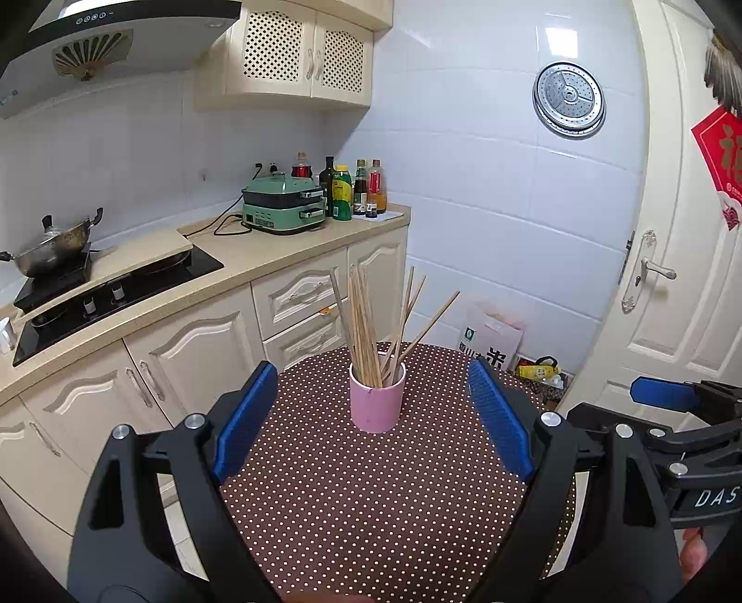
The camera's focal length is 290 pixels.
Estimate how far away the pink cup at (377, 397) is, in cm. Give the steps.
Actual span ≈ 7.4 cm
Endpoints: (350, 397), (402, 397)
Span in the image = 402 − 350 = 52 px
Distance from the camera = focal length × actual span ÷ span in the image = 290 × 7.4 ÷ 52 = 41.3 cm
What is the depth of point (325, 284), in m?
0.997
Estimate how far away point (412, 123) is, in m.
1.090
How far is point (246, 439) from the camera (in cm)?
8.1
